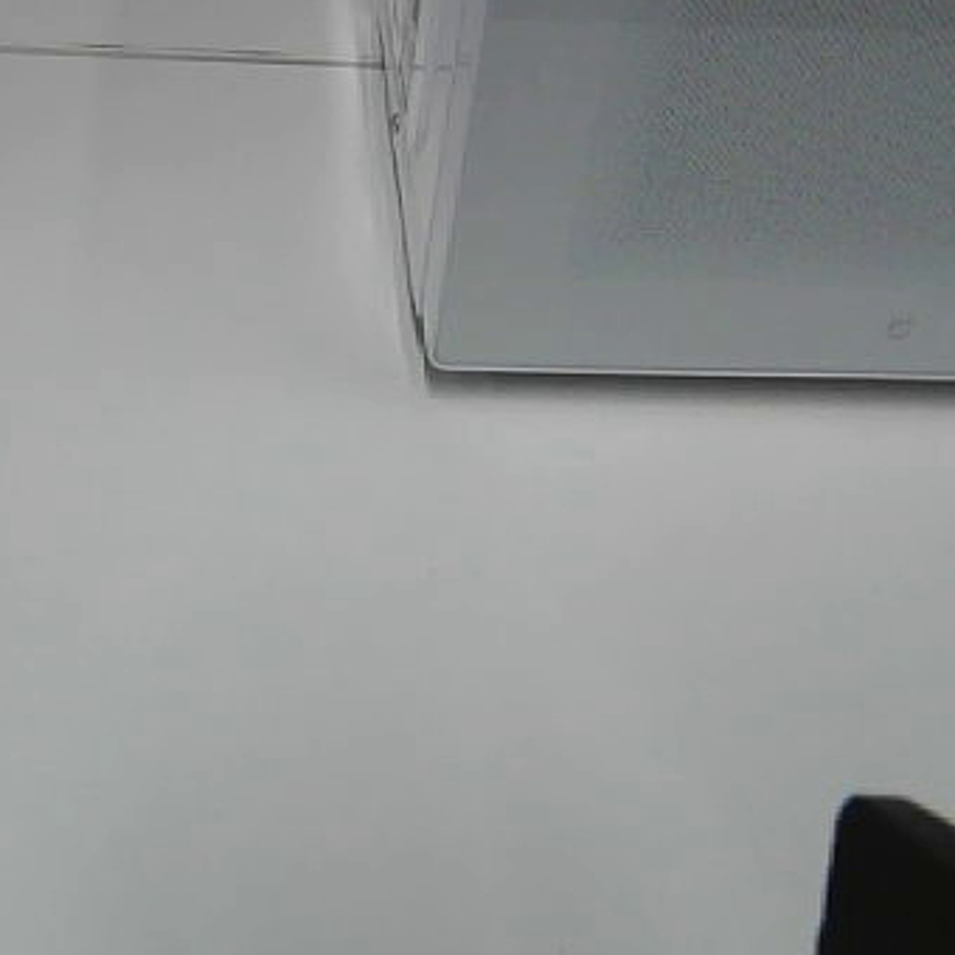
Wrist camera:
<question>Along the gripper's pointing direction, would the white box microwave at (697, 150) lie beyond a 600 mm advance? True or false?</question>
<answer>false</answer>
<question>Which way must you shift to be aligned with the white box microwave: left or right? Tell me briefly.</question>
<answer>Right, as far as I can tell.</answer>
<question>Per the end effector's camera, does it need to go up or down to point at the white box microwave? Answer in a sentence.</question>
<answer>The gripper should go up.</answer>
